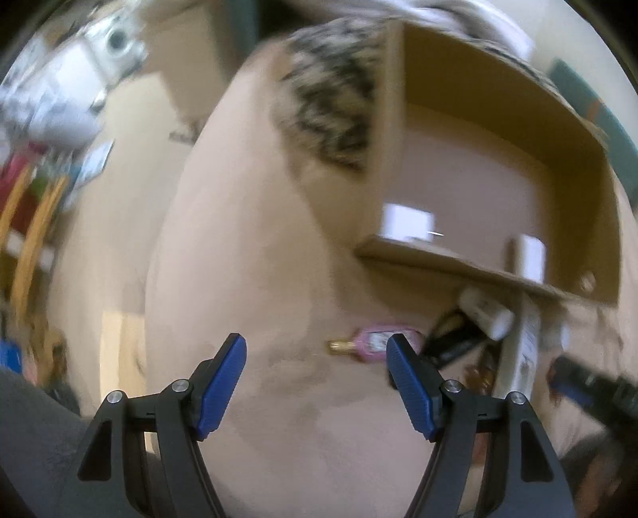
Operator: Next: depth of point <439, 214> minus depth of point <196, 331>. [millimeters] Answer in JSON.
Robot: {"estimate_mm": 27}
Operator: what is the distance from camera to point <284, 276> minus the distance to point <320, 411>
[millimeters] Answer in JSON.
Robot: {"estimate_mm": 29}
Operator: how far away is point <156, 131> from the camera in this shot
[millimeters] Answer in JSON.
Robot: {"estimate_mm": 873}
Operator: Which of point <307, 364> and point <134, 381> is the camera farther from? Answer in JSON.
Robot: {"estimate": "point <134, 381>"}
